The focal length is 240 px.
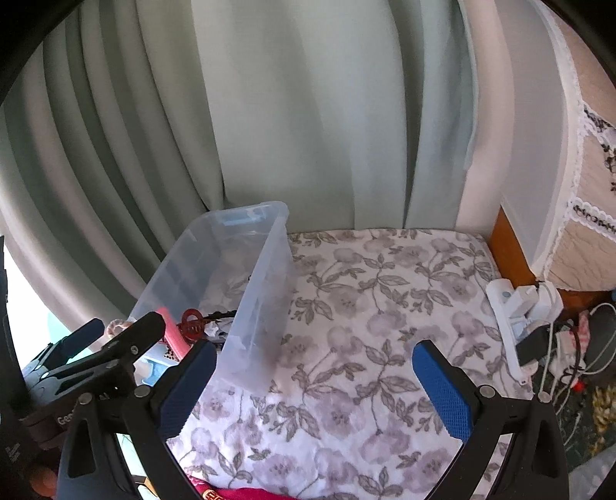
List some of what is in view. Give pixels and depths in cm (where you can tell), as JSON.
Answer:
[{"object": "floral cloth", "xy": [385, 308], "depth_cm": 38.7}, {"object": "padded headboard", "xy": [578, 192]}]

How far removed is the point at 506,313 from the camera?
0.284 m

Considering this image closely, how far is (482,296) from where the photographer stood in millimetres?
349

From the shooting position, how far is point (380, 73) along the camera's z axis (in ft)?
0.804

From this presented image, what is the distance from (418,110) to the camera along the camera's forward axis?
0.949 feet

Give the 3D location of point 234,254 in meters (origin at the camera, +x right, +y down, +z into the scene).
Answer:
(-0.166, -0.036, 0.500)

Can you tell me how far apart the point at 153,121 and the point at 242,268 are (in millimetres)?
384

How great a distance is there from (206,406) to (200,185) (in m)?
0.437

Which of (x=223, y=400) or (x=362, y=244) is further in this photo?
(x=362, y=244)

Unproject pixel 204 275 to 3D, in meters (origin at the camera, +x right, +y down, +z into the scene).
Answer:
(-0.228, 0.011, 0.475)

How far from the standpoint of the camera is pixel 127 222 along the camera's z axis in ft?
1.084

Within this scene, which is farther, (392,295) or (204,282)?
(204,282)

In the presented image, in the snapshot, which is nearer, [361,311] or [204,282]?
[361,311]

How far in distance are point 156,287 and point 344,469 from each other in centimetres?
38.8

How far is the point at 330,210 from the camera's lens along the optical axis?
49.3cm

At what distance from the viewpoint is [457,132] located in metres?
0.295

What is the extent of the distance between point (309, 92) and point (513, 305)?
467mm

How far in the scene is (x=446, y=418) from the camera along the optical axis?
0.216 ft
